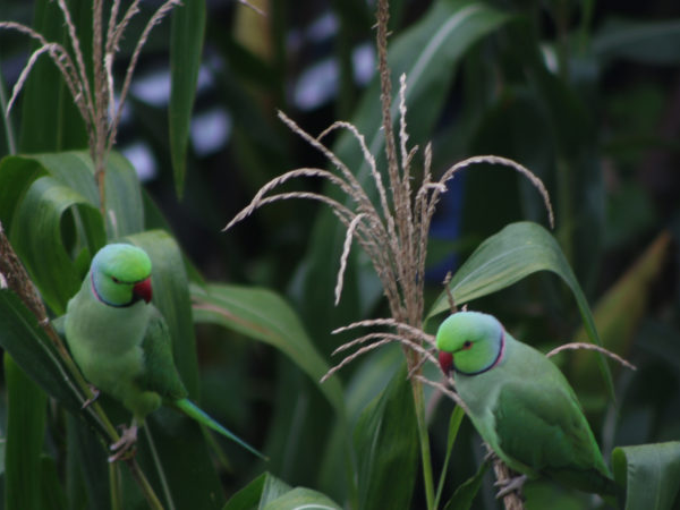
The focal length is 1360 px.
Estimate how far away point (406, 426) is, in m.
1.007
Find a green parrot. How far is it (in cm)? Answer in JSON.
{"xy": [127, 341], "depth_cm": 96.2}
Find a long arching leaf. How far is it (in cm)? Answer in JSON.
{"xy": [517, 265], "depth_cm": 97.3}
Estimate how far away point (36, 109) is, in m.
1.184
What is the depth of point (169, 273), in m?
1.061
